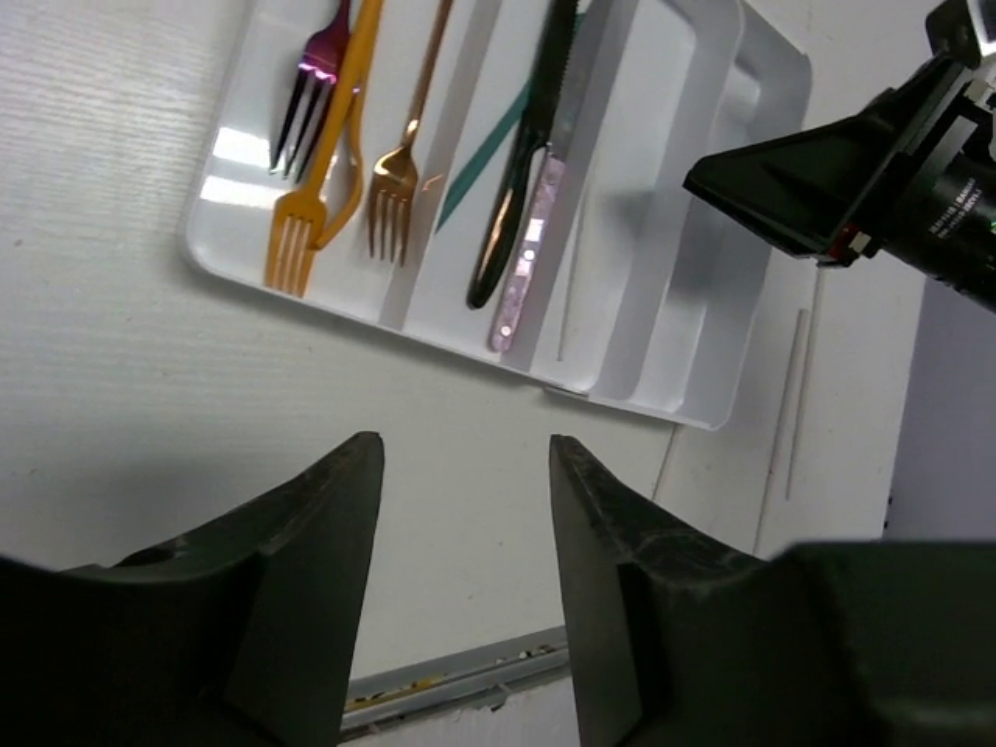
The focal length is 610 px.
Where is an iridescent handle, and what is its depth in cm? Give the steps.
Pixel: (526, 256)
Opposite edges: (498, 350), (555, 157)
Size in pixels = sqrt((555 - 498)**2 + (350 - 157)**2) = 201 px
Real size ~ 11.7 cm
Distance = focal length * real size / size in pixels = 610 * 11.7 / 201 = 35.5 cm
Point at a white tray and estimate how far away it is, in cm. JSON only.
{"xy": [665, 279], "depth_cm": 38.4}
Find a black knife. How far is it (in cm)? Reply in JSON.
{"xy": [557, 35], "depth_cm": 34.3}
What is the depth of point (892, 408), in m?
0.655
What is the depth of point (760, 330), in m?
0.505
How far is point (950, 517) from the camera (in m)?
0.692
